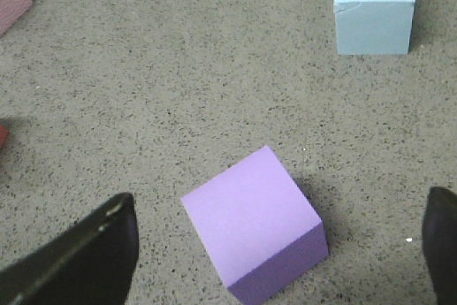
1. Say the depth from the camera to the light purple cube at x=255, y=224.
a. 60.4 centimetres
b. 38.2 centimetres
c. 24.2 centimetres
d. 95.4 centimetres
c
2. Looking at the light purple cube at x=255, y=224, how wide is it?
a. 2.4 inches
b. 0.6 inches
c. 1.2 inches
a
